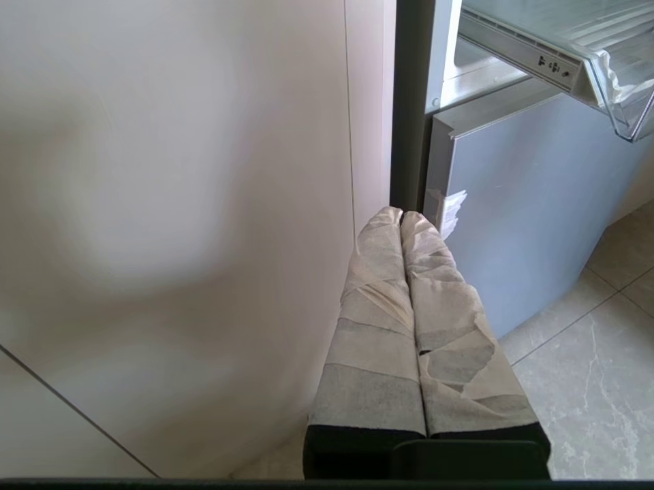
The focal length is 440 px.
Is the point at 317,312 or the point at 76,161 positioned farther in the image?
the point at 317,312

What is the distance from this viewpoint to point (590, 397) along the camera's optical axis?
3.517 ft

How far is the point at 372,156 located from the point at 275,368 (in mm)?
444

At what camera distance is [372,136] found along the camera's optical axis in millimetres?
592

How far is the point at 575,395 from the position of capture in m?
1.076

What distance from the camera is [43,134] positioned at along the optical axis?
398 mm

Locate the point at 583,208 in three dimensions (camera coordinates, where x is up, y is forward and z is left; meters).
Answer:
(0.077, 0.901, -0.536)

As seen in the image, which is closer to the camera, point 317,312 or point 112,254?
point 112,254

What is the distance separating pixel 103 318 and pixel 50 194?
183 mm

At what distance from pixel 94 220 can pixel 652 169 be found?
55.65 inches

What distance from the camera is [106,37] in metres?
0.374

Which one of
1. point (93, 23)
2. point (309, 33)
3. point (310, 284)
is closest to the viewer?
point (93, 23)

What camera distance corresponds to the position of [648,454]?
981 millimetres

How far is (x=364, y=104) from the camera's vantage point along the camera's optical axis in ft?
1.802

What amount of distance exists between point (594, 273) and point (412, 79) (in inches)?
42.18

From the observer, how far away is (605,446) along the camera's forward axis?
999 mm

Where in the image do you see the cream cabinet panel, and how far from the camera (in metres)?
[128,203], 0.479 metres

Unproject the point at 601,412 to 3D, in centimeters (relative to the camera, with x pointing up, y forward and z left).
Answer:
(-41.2, 104.9, -67.6)
